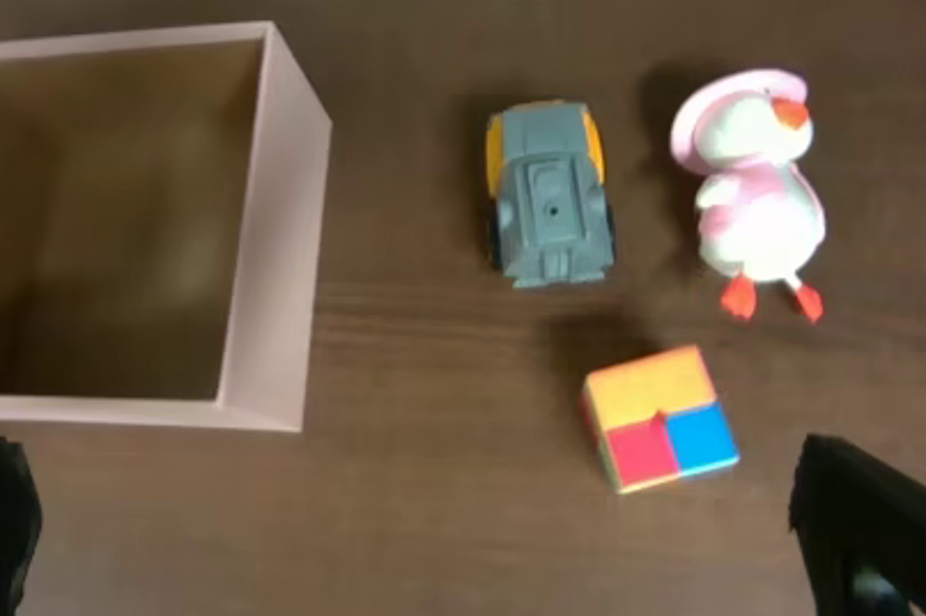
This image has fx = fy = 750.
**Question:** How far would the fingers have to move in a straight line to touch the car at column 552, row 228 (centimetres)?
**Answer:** 25.3 centimetres

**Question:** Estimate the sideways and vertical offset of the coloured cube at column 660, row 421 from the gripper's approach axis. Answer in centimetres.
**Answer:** right by 11.1 centimetres / down by 14.1 centimetres

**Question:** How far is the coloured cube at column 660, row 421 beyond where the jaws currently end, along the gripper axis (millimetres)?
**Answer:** 178 millimetres

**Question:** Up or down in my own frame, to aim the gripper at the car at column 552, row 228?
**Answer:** down

